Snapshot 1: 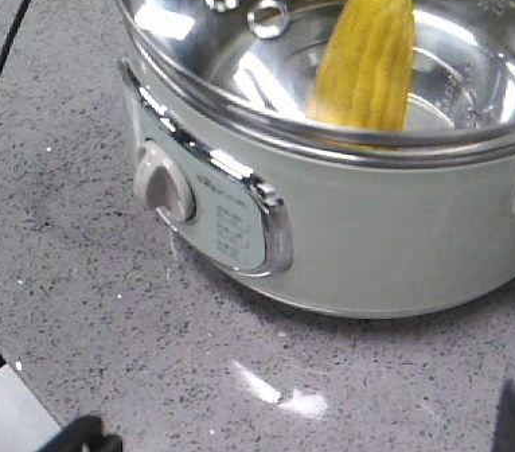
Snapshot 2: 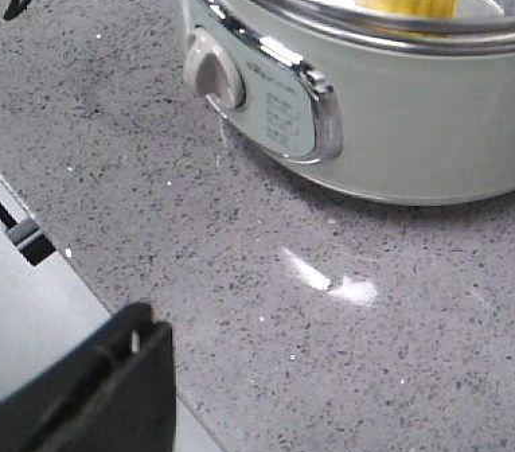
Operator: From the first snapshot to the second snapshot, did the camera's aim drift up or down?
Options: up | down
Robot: down
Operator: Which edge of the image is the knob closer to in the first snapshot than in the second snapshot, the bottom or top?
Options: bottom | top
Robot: bottom
